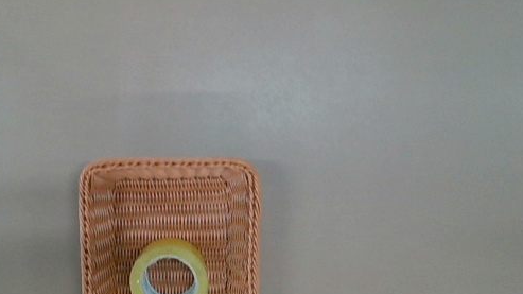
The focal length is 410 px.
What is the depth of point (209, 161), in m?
0.57
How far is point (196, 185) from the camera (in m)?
0.61
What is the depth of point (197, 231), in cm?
62.2
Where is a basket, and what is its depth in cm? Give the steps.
Pixel: (137, 201)
Edges: (83, 277), (257, 277)
Apparent size = 257 - 83 = 174 px
Physical size: about 24.1 cm
Distance from the camera = focal length * physical size / apparent size = 410 * 24.1 / 174 = 56.8 cm
